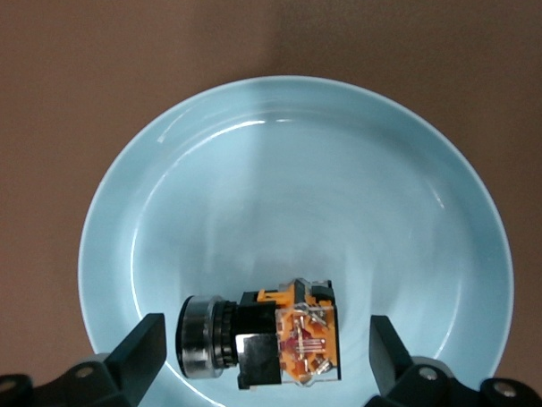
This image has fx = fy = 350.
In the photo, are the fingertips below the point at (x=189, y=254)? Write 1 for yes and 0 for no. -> 1
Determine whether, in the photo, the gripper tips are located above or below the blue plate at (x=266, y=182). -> below
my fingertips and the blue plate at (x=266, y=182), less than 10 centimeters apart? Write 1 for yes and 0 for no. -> 1
